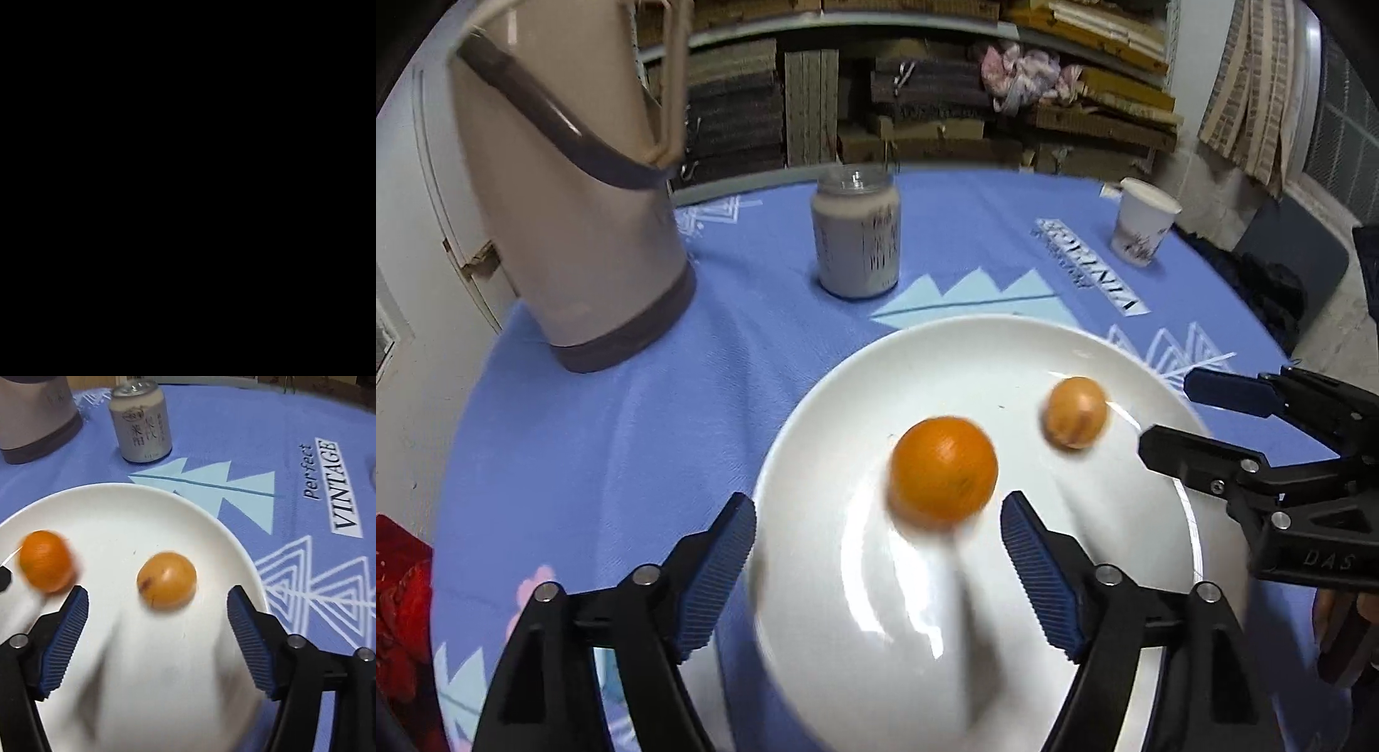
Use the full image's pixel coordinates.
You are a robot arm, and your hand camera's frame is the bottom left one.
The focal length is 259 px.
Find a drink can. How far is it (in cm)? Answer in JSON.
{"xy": [140, 421], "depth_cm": 26.0}
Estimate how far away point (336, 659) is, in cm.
6.5
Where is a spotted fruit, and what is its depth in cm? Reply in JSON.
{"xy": [165, 581], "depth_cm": 16.0}
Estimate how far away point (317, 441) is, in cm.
29.2
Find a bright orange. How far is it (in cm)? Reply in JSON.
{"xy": [47, 560], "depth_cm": 17.2}
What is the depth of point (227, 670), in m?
0.135
